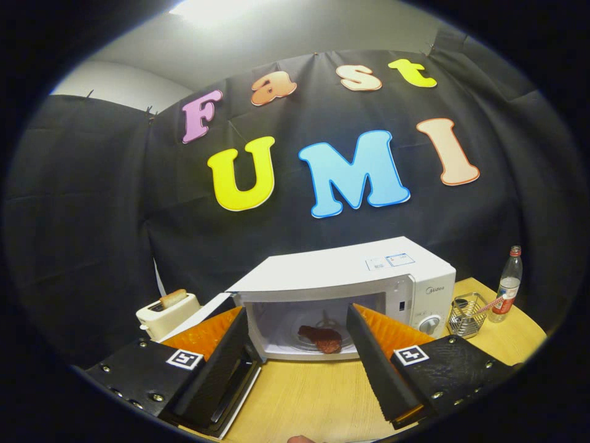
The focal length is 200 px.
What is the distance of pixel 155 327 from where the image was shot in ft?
1.12

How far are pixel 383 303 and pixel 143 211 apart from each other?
1.06 meters

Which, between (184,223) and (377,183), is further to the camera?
(184,223)

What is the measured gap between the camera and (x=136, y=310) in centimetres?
60.0

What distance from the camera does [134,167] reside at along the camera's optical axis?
0.76 metres

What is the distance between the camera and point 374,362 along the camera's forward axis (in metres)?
0.07

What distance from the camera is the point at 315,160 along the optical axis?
0.68 m

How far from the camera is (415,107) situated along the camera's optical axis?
0.55 meters

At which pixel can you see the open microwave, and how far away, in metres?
[353, 289], 0.256 metres

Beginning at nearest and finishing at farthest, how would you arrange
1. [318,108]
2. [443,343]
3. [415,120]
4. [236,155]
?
[443,343] → [415,120] → [318,108] → [236,155]

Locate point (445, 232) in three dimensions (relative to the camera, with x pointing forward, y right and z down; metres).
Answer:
(0.524, 0.493, 0.037)

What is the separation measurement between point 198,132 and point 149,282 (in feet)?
2.82

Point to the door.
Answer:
(193, 322)

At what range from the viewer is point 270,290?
0.927 ft

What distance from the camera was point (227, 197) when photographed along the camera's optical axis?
76.7cm

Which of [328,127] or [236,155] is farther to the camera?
[236,155]

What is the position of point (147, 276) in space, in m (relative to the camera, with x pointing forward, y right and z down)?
(0.738, -0.705, 0.291)

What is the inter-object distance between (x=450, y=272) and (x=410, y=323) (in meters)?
0.11

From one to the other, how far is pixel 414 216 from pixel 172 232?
3.223 feet
